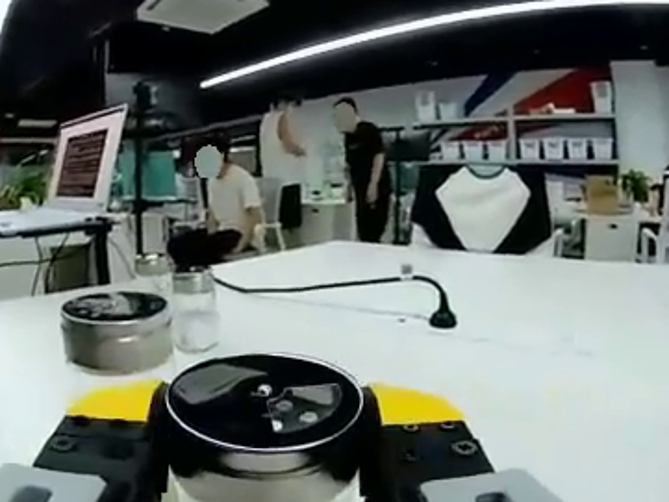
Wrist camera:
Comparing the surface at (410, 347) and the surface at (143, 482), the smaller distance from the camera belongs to the surface at (143, 482).
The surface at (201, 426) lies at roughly 3.0 in from the camera.
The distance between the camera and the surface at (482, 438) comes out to 9.7 in.
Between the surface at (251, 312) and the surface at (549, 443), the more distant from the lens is the surface at (251, 312).
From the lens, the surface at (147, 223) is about 82.4 in away.
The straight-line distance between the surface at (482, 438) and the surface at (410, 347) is 6.9 in.
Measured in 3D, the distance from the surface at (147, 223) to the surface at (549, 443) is 89.1 in.
